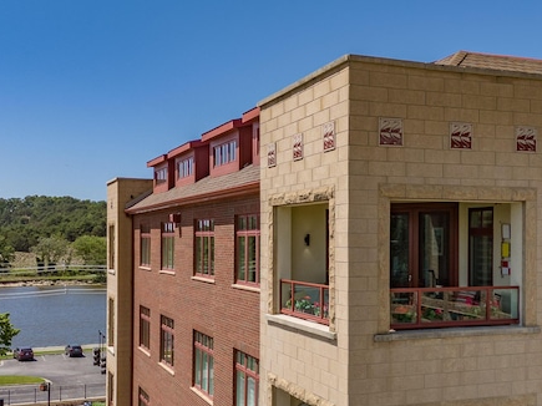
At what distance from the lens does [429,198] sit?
964 cm

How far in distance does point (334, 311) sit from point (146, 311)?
16835 millimetres

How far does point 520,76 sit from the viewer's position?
10.2 metres

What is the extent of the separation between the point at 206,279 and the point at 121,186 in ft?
38.6

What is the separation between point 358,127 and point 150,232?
54.8 feet

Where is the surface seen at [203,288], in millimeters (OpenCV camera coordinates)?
(-1806, 2299, 17578)

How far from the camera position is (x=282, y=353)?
447 inches

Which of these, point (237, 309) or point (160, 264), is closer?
point (237, 309)

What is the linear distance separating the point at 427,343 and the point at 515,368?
1584 millimetres

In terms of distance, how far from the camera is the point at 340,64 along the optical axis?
9535mm

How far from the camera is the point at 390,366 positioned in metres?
9.35

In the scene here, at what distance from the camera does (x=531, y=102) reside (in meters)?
10.2

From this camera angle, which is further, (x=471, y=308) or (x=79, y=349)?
(x=79, y=349)

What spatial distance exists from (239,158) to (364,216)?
8845 millimetres

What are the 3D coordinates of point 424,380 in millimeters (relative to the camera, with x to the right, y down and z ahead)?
(2272, 2633, 9504)

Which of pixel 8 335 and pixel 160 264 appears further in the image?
pixel 8 335

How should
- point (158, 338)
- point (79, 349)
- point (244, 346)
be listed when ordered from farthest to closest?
point (79, 349) > point (158, 338) > point (244, 346)

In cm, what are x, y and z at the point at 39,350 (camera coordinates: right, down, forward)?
(-2799, 1787, 7993)

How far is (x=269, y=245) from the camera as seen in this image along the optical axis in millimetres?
11806

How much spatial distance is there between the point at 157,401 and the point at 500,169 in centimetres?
1621

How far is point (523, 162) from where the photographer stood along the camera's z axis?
33.2ft

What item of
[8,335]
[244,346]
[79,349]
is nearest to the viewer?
[244,346]

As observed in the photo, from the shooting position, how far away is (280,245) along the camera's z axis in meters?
11.8
